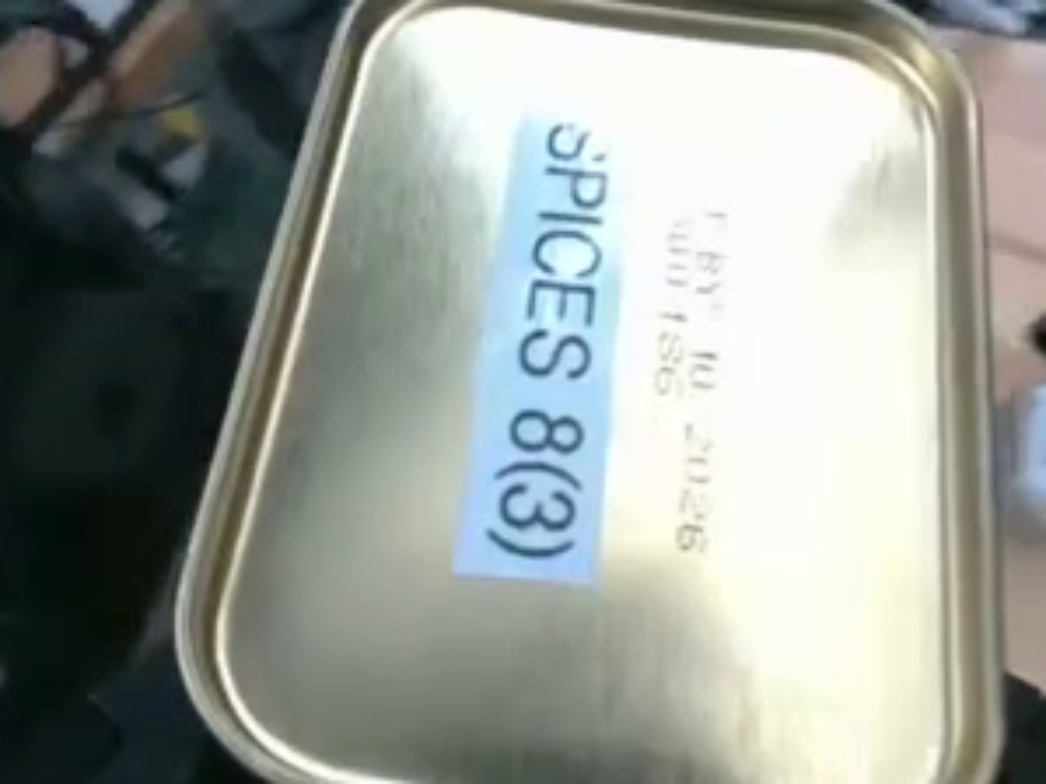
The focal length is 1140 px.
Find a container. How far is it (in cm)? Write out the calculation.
Pixel: (589, 596)
Edges: (245, 366), (987, 466)
Span in pixels = √((987 - 245)² + (466 - 366)²) = 749 px
Actual span ≈ 4.7 cm
Distance from the camera = focal length × actual span / span in pixels = 1140 × 4.7 / 749 = 7.2 cm
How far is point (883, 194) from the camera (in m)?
0.079
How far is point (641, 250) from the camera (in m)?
0.076
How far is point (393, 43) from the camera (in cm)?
8.2
